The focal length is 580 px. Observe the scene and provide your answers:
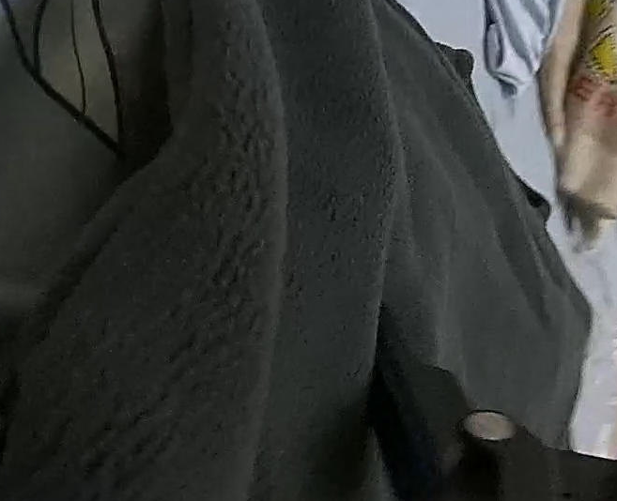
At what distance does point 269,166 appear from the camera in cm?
8.9

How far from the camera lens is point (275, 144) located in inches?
3.60

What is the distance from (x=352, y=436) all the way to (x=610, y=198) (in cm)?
46.9

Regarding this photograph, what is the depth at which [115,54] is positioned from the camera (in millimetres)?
126

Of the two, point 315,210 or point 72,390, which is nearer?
point 72,390

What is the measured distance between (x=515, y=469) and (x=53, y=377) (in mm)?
66

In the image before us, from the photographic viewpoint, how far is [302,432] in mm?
99

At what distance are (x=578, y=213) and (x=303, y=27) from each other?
0.497m

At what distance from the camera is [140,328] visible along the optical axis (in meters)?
0.074

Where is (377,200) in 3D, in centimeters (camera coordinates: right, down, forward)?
(1.3, -0.9, 10.9)

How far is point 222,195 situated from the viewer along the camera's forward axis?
3.29 inches

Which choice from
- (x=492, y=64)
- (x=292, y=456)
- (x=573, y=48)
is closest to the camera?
(x=292, y=456)

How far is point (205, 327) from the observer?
7.6 centimetres

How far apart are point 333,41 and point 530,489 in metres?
0.090

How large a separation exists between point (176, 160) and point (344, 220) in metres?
0.034

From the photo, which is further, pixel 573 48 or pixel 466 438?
pixel 573 48

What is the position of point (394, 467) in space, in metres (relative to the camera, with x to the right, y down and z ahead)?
(0.015, 0.037, 0.093)

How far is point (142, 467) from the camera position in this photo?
0.066 metres

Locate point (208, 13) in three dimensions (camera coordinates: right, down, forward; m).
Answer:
(-0.018, -0.043, 0.098)

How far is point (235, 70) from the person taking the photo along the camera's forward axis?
9.3 centimetres

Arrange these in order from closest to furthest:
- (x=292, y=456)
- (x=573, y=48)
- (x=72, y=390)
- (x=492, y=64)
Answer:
1. (x=72, y=390)
2. (x=292, y=456)
3. (x=492, y=64)
4. (x=573, y=48)

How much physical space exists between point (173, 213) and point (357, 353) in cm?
4.3

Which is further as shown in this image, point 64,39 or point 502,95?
point 502,95
